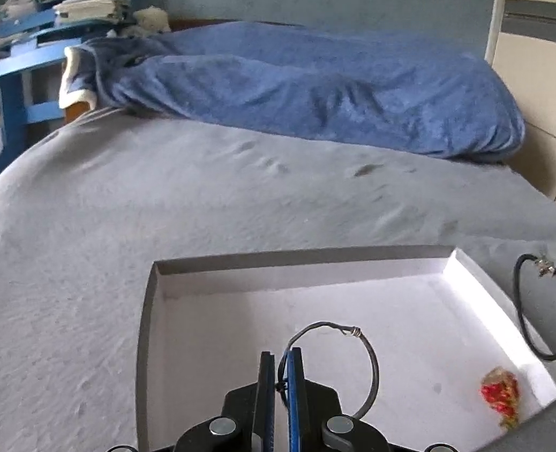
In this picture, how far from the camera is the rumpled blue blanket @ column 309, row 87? 83.8 centimetres.
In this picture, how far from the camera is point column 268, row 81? 83.8 centimetres.
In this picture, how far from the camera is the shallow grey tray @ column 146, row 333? 18.5 centimetres.
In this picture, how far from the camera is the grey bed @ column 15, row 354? 17.6 centimetres.
